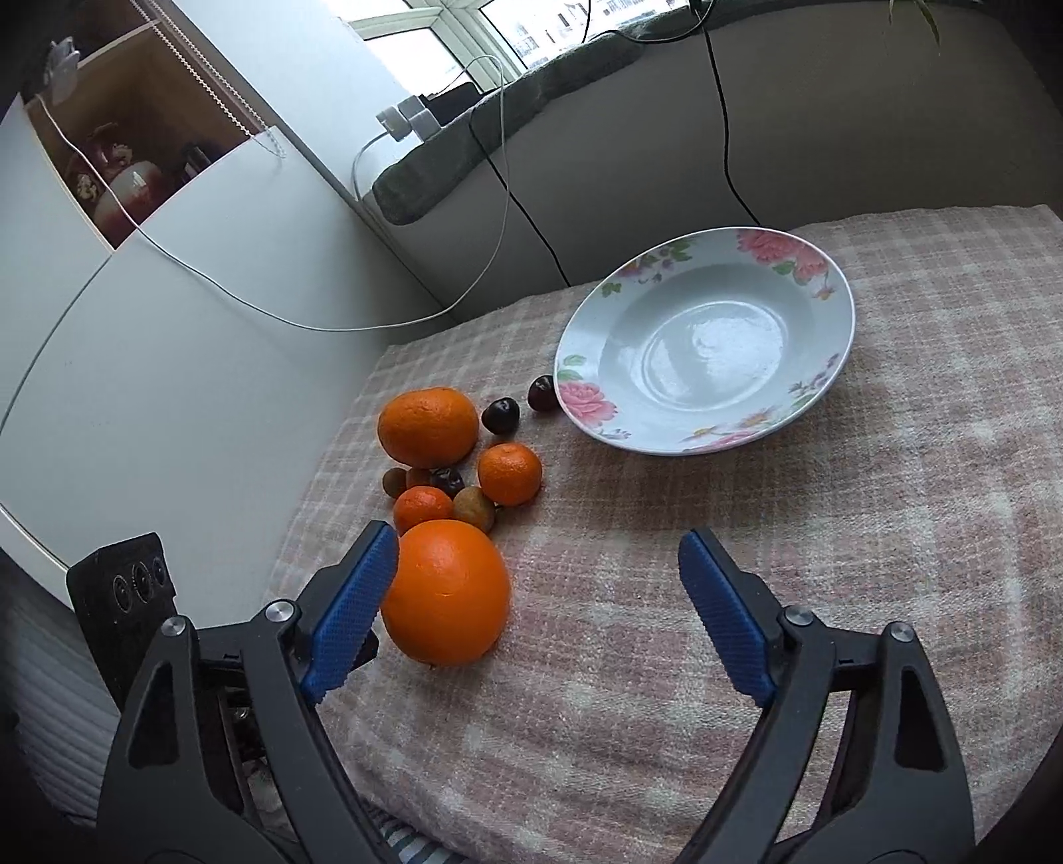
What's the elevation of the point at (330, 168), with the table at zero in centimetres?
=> The point at (330, 168) is 26.8 cm above the table.
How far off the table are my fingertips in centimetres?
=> The tool tip's height over the table is 7.1 cm.
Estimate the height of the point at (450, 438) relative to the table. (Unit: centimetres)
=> Measured up from the table, the point at (450, 438) is at 2.7 cm.
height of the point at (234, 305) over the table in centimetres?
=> Relative to the table, the height of the point at (234, 305) is 21.1 cm.
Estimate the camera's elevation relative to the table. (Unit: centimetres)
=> The lens's height over the table is 17.2 cm.
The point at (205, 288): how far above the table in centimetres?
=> Relative to the table, the height of the point at (205, 288) is 25.6 cm.
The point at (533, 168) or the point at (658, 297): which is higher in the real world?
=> The one that's higher is the point at (533, 168).
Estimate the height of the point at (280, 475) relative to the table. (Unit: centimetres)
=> The point at (280, 475) is 3.6 cm above the table.
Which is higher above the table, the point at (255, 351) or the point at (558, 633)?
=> The one that's higher is the point at (255, 351).
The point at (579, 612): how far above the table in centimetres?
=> Relative to the table, the height of the point at (579, 612) is 0.0 cm.
